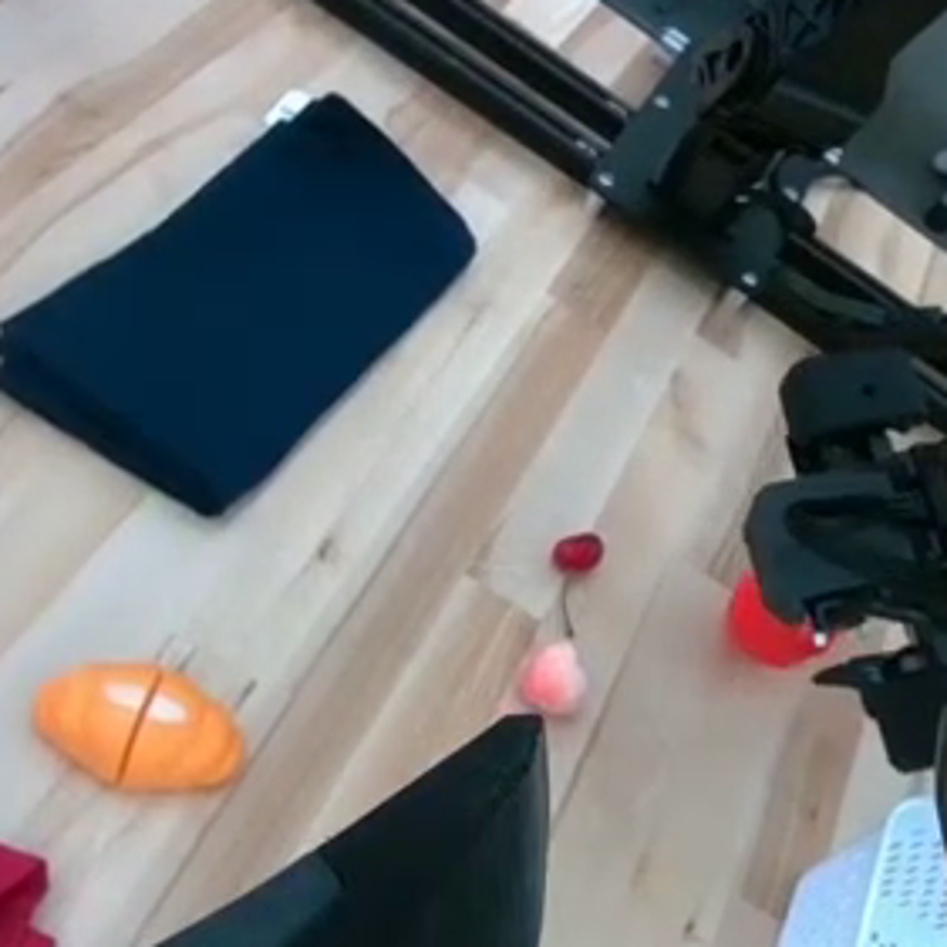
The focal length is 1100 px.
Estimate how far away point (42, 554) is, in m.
0.435
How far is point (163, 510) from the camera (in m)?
0.467
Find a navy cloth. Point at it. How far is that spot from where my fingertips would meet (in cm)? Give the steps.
Where the fingertips would meet: at (738, 758), depth ~ 11.0 cm
Navy cloth: at (203, 342), depth ~ 49.8 cm
Forward = object depth - fingertip depth = 49.8 - 11.0 = 38.8 cm
Right of the fingertips ~ -20.8 cm
Down from the fingertips ~ -12.2 cm
Distance = sqrt(forward**2 + right**2 + down**2) = sqrt(38.8**2 + (-20.8)**2 + (-12.2)**2) = 45.7 cm
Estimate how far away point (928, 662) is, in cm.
44.6
